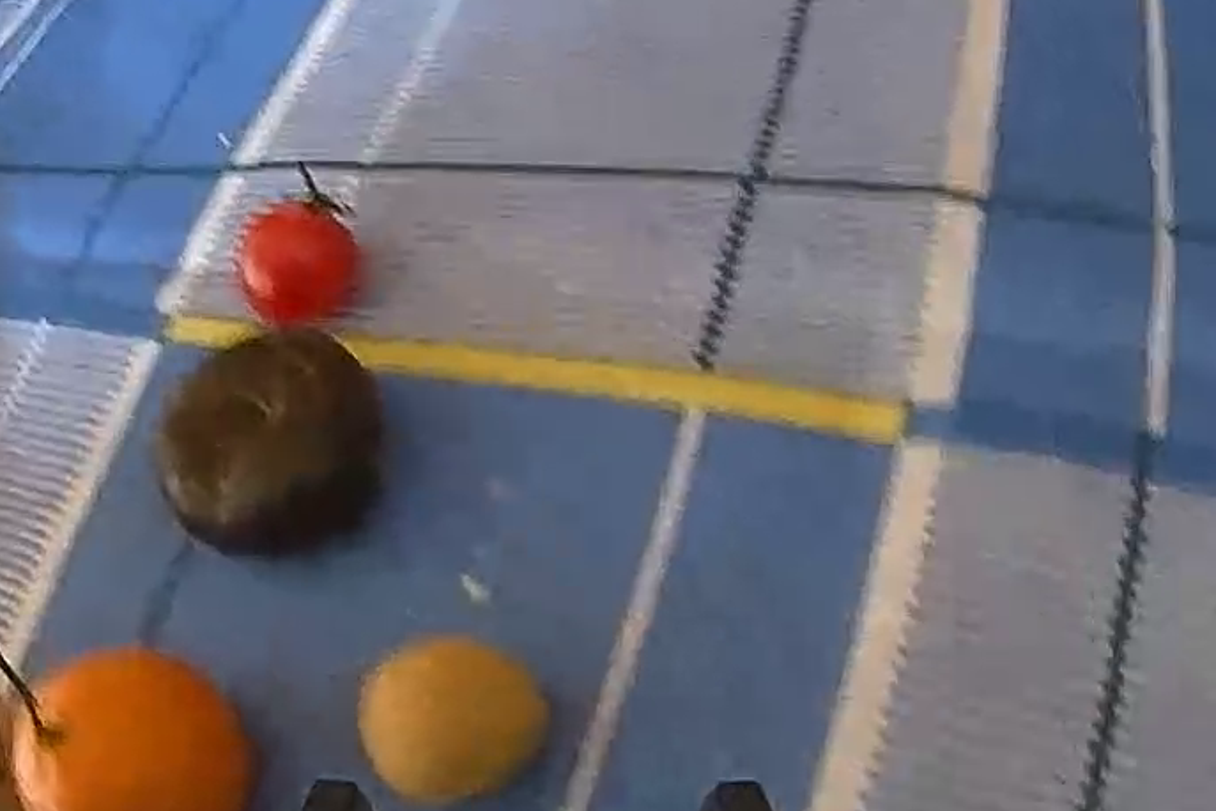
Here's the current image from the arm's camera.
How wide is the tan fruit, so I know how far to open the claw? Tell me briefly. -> Best guess: 2.9 centimetres.
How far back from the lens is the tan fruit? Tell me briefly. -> The tan fruit sits about 15.8 centimetres away.
